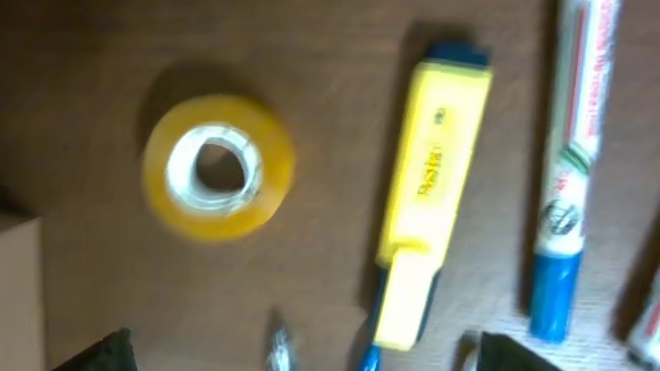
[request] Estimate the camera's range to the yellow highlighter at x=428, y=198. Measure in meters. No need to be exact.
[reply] About 0.16 m from the camera.
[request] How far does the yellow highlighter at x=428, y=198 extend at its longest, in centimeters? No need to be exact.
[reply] Probably 12 cm.
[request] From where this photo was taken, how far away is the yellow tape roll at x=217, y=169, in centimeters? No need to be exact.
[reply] About 18 cm from the camera.
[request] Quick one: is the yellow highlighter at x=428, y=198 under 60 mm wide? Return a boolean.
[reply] true
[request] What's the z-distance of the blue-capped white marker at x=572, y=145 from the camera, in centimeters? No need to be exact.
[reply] Somewhere near 15 cm.
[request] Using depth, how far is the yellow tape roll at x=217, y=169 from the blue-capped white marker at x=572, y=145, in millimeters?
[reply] Around 134 mm.
